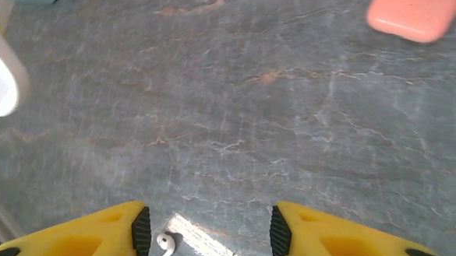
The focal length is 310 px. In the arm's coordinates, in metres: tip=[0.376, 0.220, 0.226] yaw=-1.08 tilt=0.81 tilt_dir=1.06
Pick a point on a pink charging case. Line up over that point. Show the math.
Pink charging case: pixel (413, 10)
Going straight down, the gripper lands at: (325, 179)
Error right in the picture ≈ 0.081 m
Error up in the picture ≈ 0.134 m
Picture right, in the arm's axes = (cos(yaw), sin(yaw)) = (cos(-1.08), sin(-1.08)) = (0.471, -0.882)
Picture up, in the arm's axes = (-sin(yaw), cos(yaw)) = (0.882, 0.471)
Move = error right × picture right + error up × picture up = 0.081 × (0.471, -0.882) + 0.134 × (0.882, 0.471) = (0.156, -0.008) m
Goal = tip + move = (0.376, 0.220) + (0.156, -0.008) = (0.532, 0.212) m
Length of the move = √(0.156² + (-0.008)²) = 0.156 m
Lined up to begin with (within 0.02 m)? 0.156 ≥ 0.02, so no
